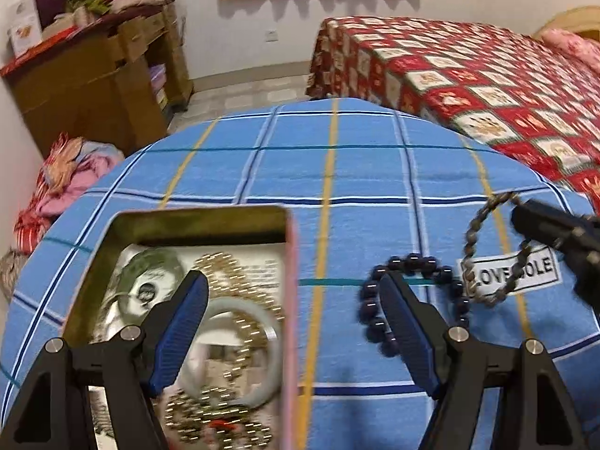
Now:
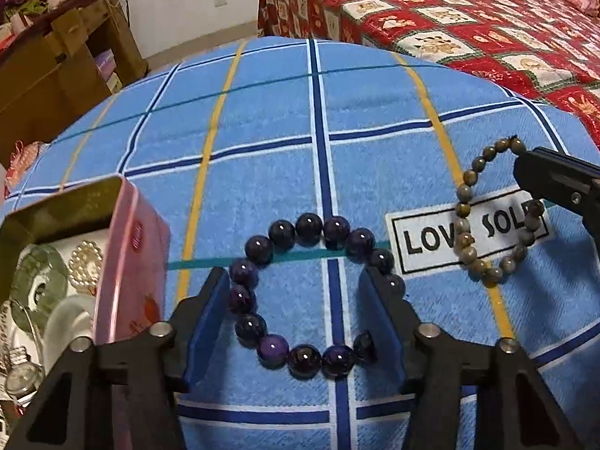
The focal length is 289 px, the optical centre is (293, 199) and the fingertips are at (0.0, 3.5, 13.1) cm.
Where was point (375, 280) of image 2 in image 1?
[453, 300]
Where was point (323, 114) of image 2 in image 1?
[415, 182]
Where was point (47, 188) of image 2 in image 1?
[147, 194]
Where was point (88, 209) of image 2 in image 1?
[212, 225]
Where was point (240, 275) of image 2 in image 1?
[370, 291]
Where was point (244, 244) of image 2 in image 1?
[369, 270]
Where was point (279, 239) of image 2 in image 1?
[393, 269]
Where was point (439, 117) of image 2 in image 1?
[493, 194]
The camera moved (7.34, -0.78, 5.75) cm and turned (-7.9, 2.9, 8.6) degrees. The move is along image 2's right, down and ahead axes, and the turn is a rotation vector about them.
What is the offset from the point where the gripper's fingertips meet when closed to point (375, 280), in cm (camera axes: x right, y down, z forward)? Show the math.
Match in image 1: (453, 300)
Lens distortion: too large to triangulate
Depth ≈ 10.5 cm
Right of the camera ≈ 3.2 cm
Down from the camera ≈ 3.1 cm
From the fingertips = (right, down, depth) - fingertips = (3.2, 3.1, 10.5) - (0.0, 3.5, 13.1) = (3.2, -0.4, -2.6) cm
Between the fingers? maybe
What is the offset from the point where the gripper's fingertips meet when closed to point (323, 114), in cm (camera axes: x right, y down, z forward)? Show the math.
Match in image 1: (415, 182)
Lens distortion: too large to triangulate
Depth ≈ 19.5 cm
Right of the camera ≈ 2.1 cm
Down from the camera ≈ -5.9 cm
From the fingertips = (right, down, depth) - fingertips = (2.1, -5.9, 19.5) - (0.0, 3.5, 13.1) = (2.1, -9.4, 6.4) cm
Between the fingers? no
